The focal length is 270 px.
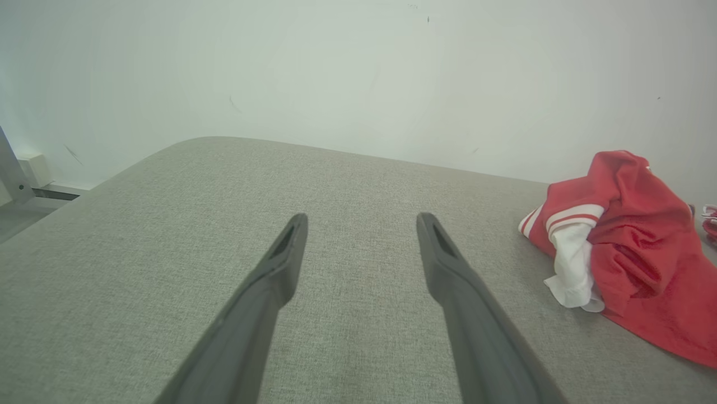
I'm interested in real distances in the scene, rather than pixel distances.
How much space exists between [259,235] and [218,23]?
545 millimetres

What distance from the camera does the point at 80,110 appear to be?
651 mm

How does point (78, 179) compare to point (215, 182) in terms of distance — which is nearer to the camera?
point (215, 182)

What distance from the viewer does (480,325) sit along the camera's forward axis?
6.5cm

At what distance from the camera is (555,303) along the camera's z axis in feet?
0.807

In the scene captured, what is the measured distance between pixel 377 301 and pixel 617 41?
0.756 metres

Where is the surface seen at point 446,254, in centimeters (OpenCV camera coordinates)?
(2.8, 1.3, 8.7)

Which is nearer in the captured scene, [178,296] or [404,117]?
[178,296]

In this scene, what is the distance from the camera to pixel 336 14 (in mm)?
542

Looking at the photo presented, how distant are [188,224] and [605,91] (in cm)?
84.9

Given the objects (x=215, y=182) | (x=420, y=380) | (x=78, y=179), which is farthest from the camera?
(x=78, y=179)

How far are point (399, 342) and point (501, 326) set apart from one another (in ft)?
0.515

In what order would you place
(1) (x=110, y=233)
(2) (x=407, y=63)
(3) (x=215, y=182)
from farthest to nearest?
(2) (x=407, y=63) → (3) (x=215, y=182) → (1) (x=110, y=233)

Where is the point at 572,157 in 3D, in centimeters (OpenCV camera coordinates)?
(54.1, -13.9, 66.6)

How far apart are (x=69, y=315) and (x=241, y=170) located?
0.242m

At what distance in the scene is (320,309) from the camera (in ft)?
0.706

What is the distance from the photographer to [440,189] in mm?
399

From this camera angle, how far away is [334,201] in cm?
33.0

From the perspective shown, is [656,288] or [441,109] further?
[441,109]

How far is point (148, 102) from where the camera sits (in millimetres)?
637

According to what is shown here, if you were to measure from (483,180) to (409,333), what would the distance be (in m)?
0.347

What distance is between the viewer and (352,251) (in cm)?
26.5

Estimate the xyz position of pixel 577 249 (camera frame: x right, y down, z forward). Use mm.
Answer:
(185, 31, 222)
